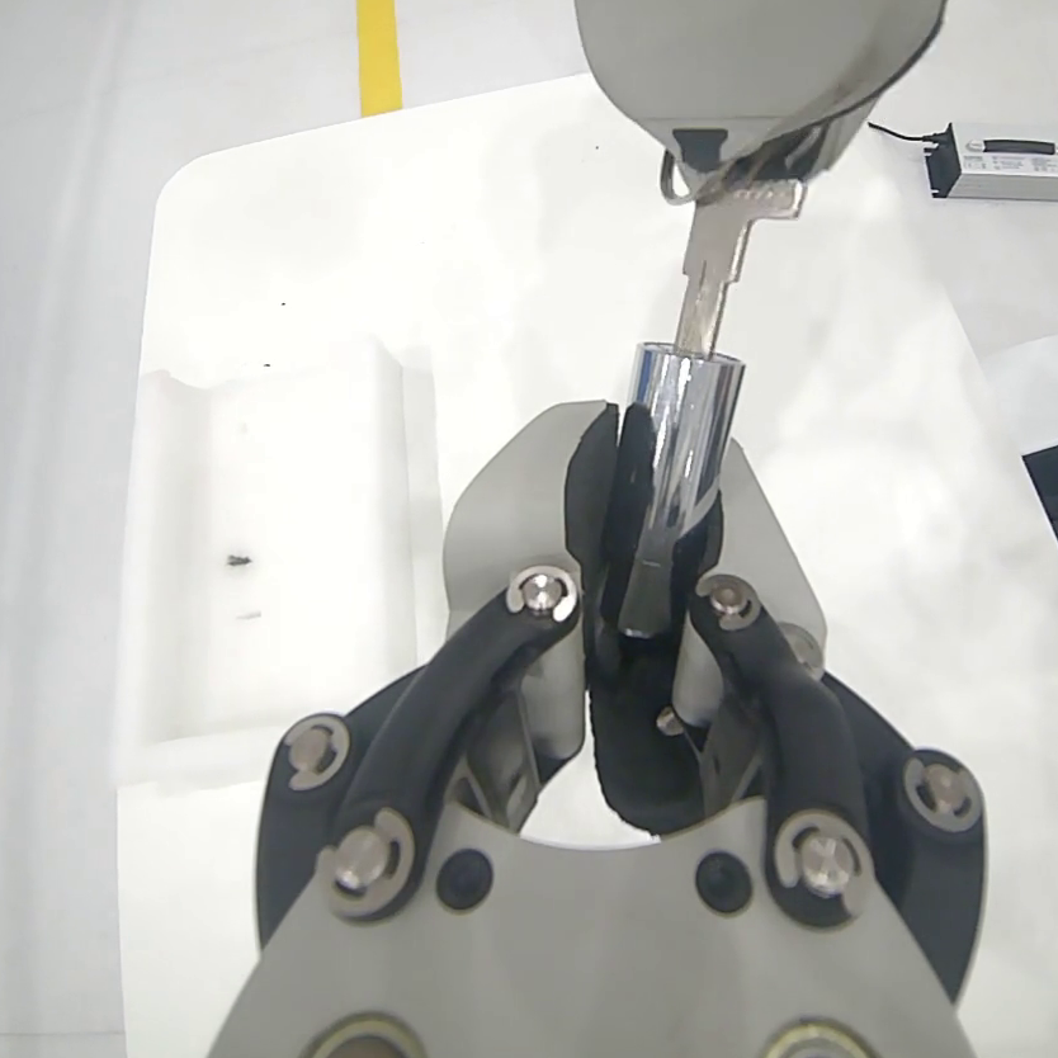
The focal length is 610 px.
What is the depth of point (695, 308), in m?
0.107
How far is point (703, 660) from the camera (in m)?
0.086
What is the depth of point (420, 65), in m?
1.444
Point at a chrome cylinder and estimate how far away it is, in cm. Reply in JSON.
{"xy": [689, 393], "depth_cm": 10.4}
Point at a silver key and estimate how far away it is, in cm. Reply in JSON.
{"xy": [722, 221], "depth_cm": 10.3}
